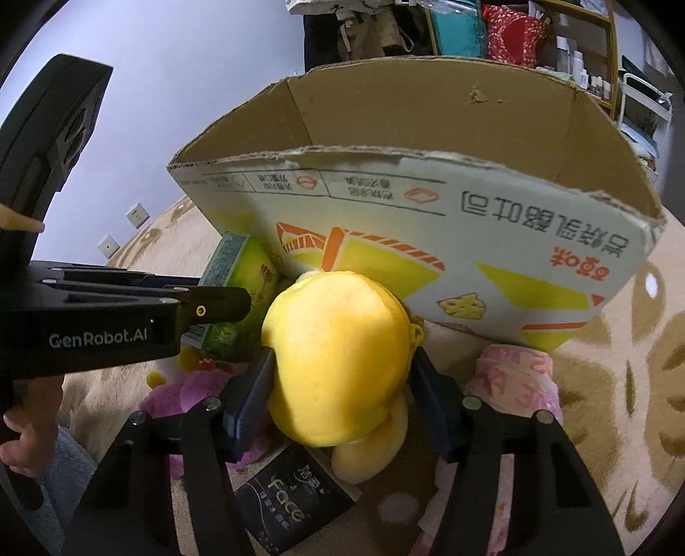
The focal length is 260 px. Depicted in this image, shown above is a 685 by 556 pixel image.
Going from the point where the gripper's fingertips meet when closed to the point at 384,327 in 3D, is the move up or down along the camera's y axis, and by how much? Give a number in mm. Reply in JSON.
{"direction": "up", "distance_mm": 19}

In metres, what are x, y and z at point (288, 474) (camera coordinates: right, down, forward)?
(-0.027, 0.095, 0.106)

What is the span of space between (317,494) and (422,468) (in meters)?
0.055

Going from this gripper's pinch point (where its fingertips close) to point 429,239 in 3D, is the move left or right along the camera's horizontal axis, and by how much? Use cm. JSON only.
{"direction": "right", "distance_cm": 3.0}

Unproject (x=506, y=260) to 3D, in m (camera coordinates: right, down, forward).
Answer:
(0.056, -0.008, 0.078)

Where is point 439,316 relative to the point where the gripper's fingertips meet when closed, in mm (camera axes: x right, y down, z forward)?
(52, -19, 8)

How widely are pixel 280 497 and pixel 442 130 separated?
266mm

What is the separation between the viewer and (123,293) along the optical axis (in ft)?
0.236

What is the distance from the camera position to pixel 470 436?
0.062 metres

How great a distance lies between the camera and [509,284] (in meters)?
0.086

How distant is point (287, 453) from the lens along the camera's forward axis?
0.113m

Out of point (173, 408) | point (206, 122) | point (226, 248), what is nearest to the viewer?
point (173, 408)

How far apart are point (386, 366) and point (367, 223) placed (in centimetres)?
5.5

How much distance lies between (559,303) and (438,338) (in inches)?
3.05

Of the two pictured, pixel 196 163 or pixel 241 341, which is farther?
pixel 241 341

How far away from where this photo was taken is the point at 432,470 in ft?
0.345

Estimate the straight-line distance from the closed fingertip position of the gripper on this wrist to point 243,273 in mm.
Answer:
75

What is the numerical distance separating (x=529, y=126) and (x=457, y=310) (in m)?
0.149

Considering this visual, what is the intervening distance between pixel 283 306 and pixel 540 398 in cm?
13.5

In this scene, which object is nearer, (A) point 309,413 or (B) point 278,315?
(A) point 309,413

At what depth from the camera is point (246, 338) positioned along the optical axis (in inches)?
5.86

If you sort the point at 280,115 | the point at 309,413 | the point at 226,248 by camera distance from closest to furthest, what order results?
1. the point at 309,413
2. the point at 226,248
3. the point at 280,115

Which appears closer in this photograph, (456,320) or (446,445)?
(446,445)

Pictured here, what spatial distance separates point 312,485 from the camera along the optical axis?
0.325ft

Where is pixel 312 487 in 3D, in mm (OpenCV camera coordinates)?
(-14, 98, 98)

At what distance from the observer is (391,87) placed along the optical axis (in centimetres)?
16.0

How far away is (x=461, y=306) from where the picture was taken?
0.118 m
